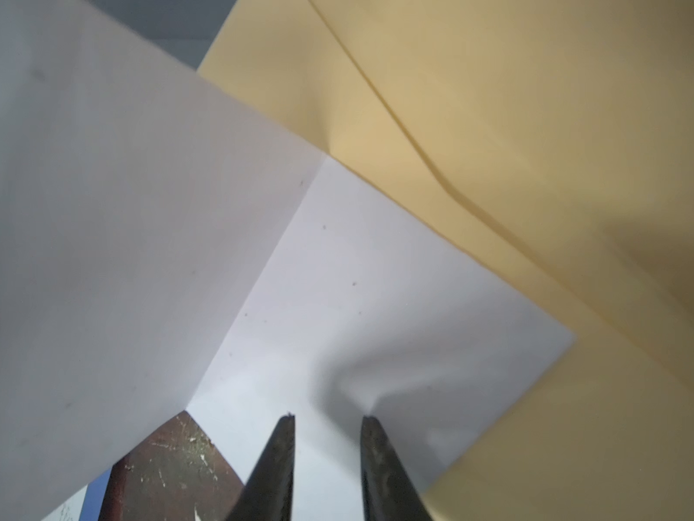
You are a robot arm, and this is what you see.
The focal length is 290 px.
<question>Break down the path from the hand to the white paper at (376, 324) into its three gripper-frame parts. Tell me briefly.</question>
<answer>1.6cm to the right, 2.6cm up and 1.8cm forward in the hand's frame.</answer>
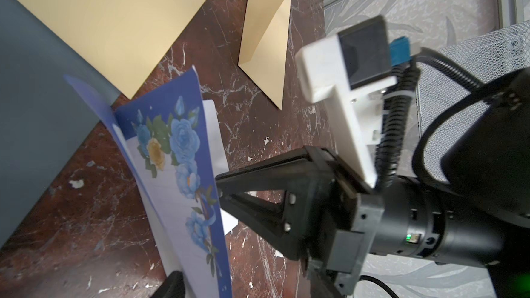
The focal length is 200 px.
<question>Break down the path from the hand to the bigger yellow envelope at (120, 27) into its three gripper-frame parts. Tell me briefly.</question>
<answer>8.7cm to the left, 10.5cm up and 10.1cm forward in the hand's frame.</answer>
